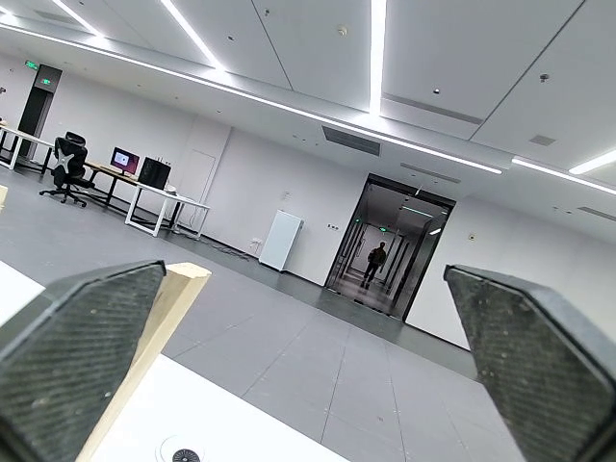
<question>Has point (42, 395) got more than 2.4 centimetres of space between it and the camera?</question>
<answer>Yes</answer>
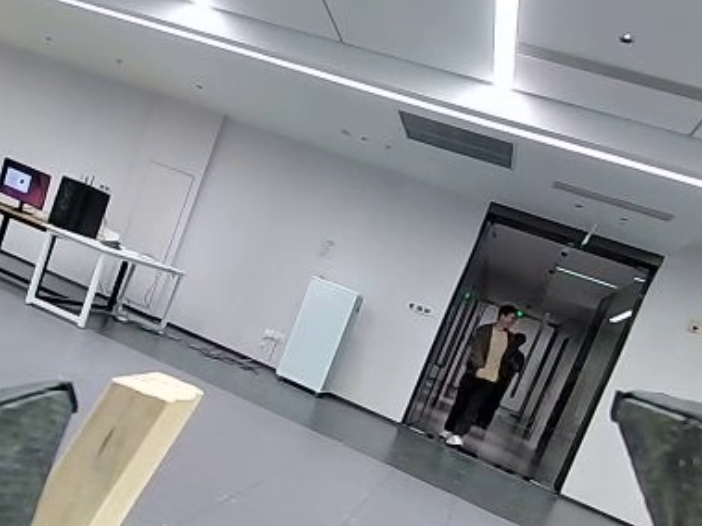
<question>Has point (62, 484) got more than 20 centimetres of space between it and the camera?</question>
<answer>No</answer>
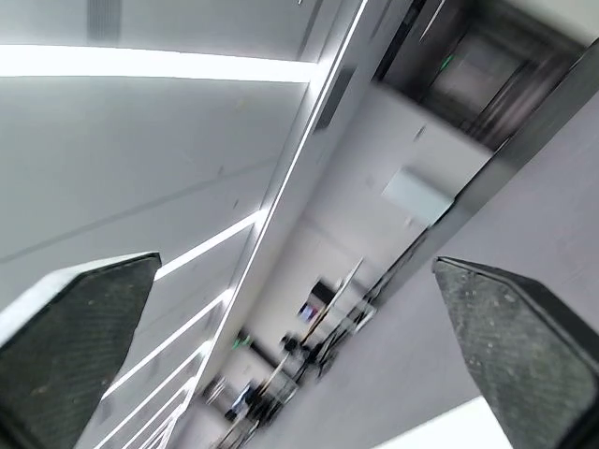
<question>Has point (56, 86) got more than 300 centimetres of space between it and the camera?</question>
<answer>No</answer>
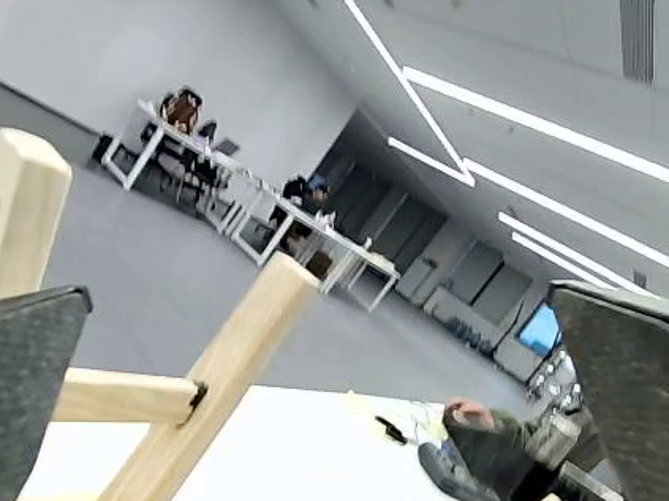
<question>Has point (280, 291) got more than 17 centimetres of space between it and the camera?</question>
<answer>Yes</answer>
